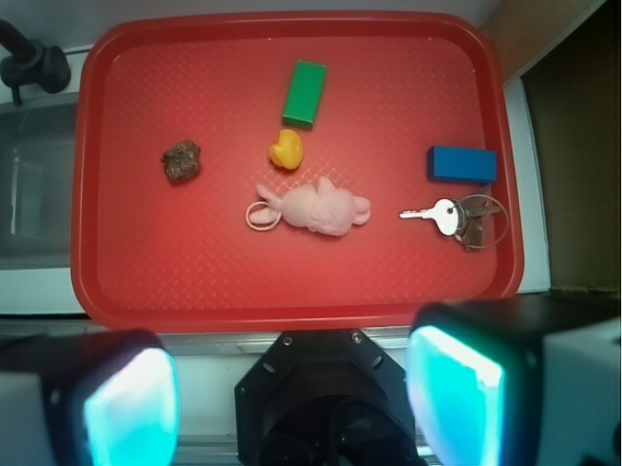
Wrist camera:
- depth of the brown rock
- I'd estimate 29.4 centimeters.
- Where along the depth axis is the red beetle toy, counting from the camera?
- I can't see the red beetle toy here.
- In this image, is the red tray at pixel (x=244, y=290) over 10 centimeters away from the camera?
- Yes.
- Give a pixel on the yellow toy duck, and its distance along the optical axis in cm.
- (x=285, y=151), 29.2 centimeters
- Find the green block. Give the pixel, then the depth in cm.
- (x=304, y=92), 30.5 centimeters
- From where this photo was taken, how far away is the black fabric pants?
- I can't see the black fabric pants here.
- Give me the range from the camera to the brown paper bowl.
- I don't see the brown paper bowl anywhere in the frame.
